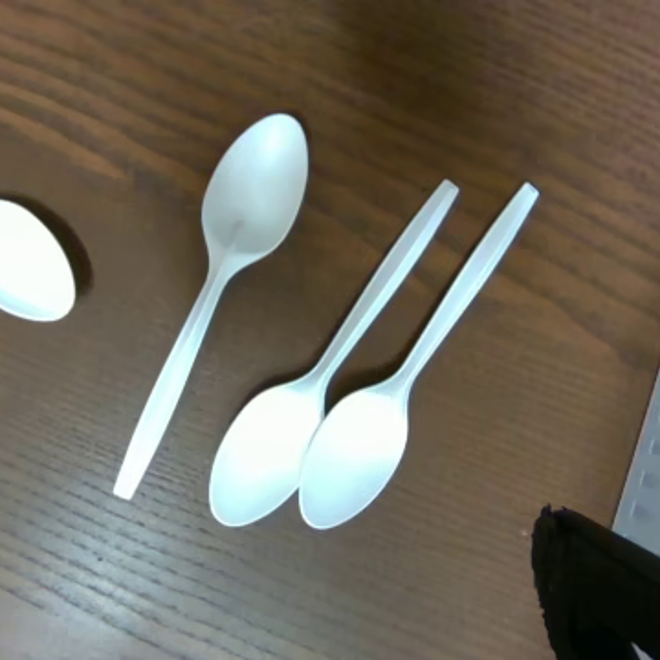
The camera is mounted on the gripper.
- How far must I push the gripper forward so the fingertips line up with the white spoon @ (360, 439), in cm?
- Looks like 12.5 cm.
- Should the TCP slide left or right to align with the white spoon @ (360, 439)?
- Confirmed: right.
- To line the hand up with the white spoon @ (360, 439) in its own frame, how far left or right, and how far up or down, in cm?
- It's 4.6 cm right and 7.2 cm down.
